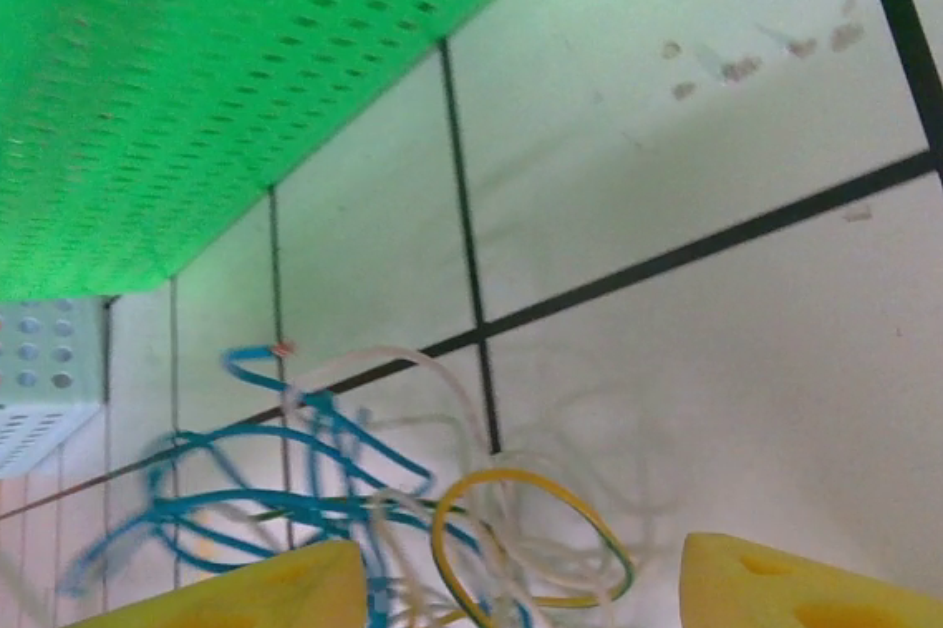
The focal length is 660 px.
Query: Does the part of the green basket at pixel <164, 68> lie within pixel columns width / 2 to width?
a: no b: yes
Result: a
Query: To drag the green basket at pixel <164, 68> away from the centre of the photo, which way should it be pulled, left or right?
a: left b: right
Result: a
